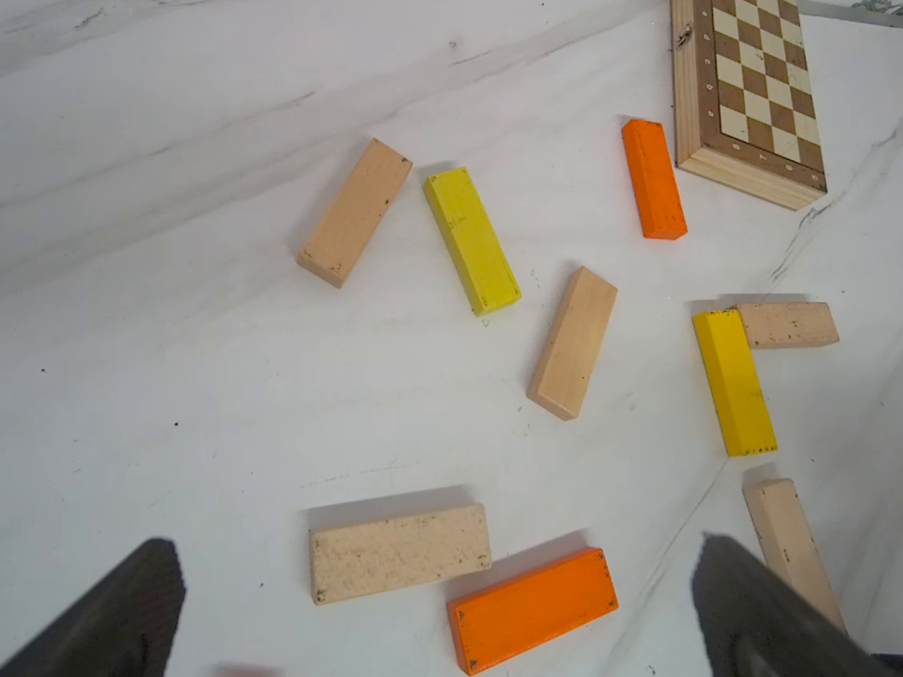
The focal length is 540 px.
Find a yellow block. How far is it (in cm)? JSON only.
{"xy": [472, 242], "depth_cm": 33.4}
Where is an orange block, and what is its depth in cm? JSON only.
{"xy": [504, 620], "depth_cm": 26.6}
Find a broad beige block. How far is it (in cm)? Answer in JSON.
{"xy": [397, 553], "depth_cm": 26.2}
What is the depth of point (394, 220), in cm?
33.9
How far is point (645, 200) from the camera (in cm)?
39.7
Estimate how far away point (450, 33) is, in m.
0.408
